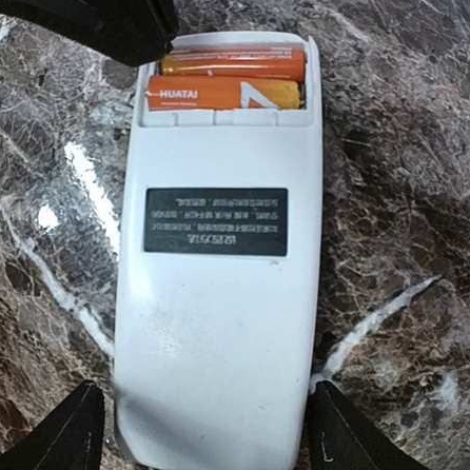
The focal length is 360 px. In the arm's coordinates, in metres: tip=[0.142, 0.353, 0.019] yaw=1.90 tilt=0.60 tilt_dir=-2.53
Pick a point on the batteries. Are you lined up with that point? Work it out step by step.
Batteries: at (232, 80)
Going straight down, the gripper lands at: (207, 401)
Error right in the picture ≈ 0.010 m
Error up in the picture ≈ 0.090 m
Picture right, in the arm's axes = (cos(yaw), sin(yaw)) = (cos(1.90), sin(1.90)) = (-0.323, 0.946)
Picture up, in the arm's axes = (-sin(yaw), cos(yaw)) = (-0.946, -0.323)
Move = error right * picture right + error up * picture up = 0.010 * (-0.323, 0.946) + 0.090 * (-0.946, -0.323) = (-0.088, -0.020) m
Target = tip + move = (0.142, 0.353) + (-0.088, -0.020) = (0.054, 0.333) m
Distance to move = sqrt((-0.088)^2 + (-0.020)^2) = 0.090 m
Lined up (within 0.02 m)? 0.090 >= 0.02, so no
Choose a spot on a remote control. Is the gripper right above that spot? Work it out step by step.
Remote control: at (216, 322)
Going straight down, the gripper lands at: (207, 401)
Error right in the picture ≈ 0.004 m
Error up in the picture ≈ 0.025 m
Picture right, in the arm's axes = (cos(yaw), sin(yaw)) = (cos(1.90), sin(1.90)) = (-0.323, 0.946)
Picture up, in the arm's axes = (-sin(yaw), cos(yaw)) = (-0.946, -0.323)
Move = error right * picture right + error up * picture up = 0.004 * (-0.323, 0.946) + 0.025 * (-0.946, -0.323) = (-0.025, -0.004) m
Target = tip + move = (0.142, 0.353) + (-0.025, -0.004) = (0.117, 0.349) m
Distance to move = sqrt((-0.025)^2 + (-0.004)^2) = 0.025 m
Lined up (within 0.02 m)? 0.025 >= 0.02, so no
